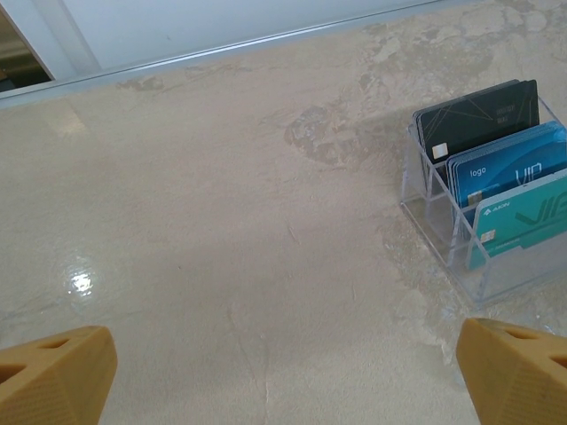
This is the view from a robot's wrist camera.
Calculate the distance from point <316, 392> to point <416, 215>.
[1] 22 cm [2] 10 cm [3] 15 cm [4] 7 cm
[3]
Find the depth of point <446, 288>.
[1] 24 cm [2] 55 cm [3] 36 cm
[1]
Verify: point <530, 144> has smaller depth from the camera than point <433, 27>.
[1] Yes [2] No
[1]
